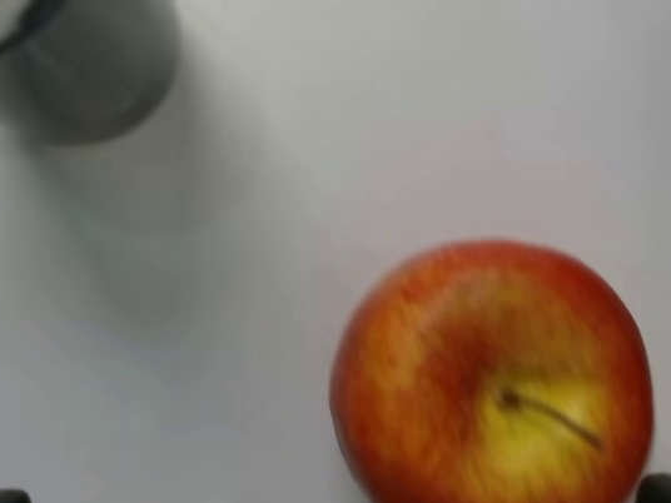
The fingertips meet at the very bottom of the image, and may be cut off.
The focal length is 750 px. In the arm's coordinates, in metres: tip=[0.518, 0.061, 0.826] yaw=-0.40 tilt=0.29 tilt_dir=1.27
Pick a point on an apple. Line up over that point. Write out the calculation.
Apple: at (492, 398)
Going straight down, the gripper lands at: (343, 420)
Gap right in the image ≈ 0.033 m
Gap up in the image ≈ 0.005 m
Image right, in the arm's axes = (cos(yaw), sin(yaw)) = (cos(-0.40), sin(-0.40)) = (0.921, -0.389)
Image up, in the arm's axes = (-sin(yaw), cos(yaw)) = (0.389, 0.921)
Move = gap right · image right + gap up · image up = 0.033 · (0.921, -0.389) + 0.005 · (0.389, 0.921) = (0.032, -0.008) m
Target = tip + move = (0.518, 0.061) + (0.032, -0.008) = (0.550, 0.053) m
Distance to move = √(0.032² + (-0.008)²) = 0.033 m
Lined up already (within 0.02 m)? 0.033 ≥ 0.02, so no
